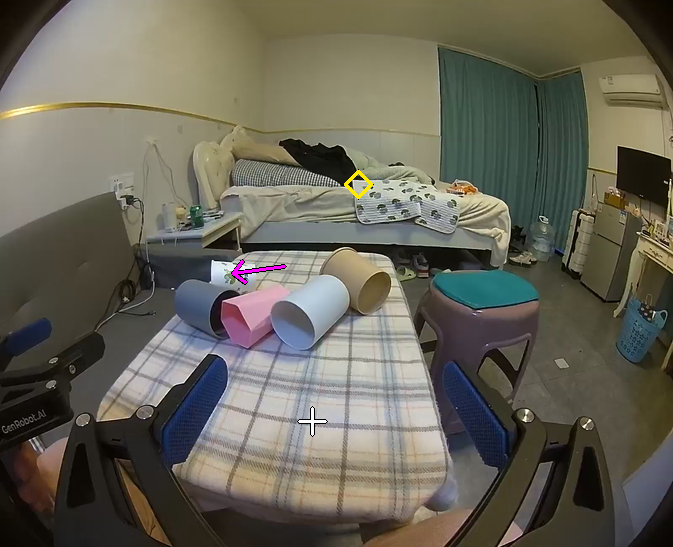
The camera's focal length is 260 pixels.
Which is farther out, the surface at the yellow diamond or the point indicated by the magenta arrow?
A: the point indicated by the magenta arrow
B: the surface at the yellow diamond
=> B
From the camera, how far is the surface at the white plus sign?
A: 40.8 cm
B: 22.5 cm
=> B
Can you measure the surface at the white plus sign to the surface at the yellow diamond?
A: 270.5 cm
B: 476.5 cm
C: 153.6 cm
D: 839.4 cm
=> C
